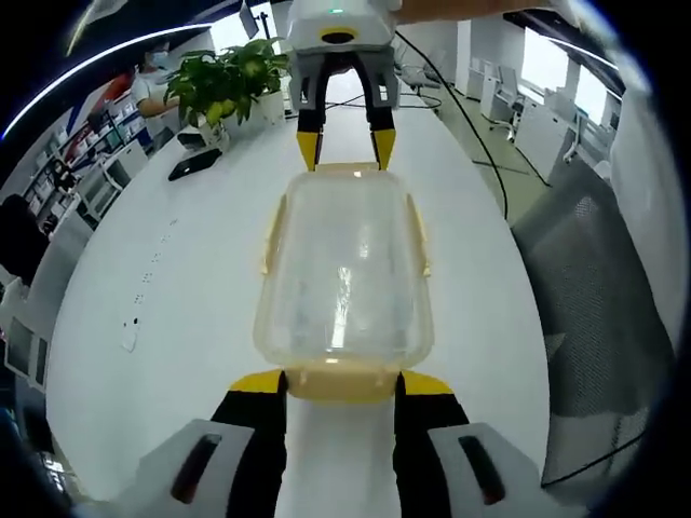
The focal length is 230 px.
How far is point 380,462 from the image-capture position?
151 mm

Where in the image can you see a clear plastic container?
[346,275]

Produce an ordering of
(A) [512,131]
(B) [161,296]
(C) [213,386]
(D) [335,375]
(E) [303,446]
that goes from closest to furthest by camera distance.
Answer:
1. (D) [335,375]
2. (E) [303,446]
3. (C) [213,386]
4. (B) [161,296]
5. (A) [512,131]

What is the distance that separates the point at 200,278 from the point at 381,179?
10.61 inches

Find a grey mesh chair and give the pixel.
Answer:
(594,281)

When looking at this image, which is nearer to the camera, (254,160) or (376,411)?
(376,411)

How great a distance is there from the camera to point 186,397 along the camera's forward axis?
190 millimetres

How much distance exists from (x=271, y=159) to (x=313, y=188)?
1.074ft

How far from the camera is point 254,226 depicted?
1.061 ft

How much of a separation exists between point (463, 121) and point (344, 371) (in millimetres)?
3569

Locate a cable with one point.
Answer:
(469, 121)

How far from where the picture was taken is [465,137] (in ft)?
6.941

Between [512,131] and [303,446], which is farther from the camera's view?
[512,131]

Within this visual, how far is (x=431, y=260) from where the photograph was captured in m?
0.264

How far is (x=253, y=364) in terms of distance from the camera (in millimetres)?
213

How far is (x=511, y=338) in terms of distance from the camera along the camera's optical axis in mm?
198

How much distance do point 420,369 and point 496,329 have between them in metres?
0.101

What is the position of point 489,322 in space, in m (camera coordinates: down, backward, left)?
(0.061, -0.213, -0.166)

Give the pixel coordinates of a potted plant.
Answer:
[221,81]

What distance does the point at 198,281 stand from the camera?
278 mm

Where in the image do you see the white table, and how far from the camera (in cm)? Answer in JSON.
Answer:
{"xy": [163, 281], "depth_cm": 28.5}

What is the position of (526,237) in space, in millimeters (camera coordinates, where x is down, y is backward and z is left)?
(-45, -259, -277)
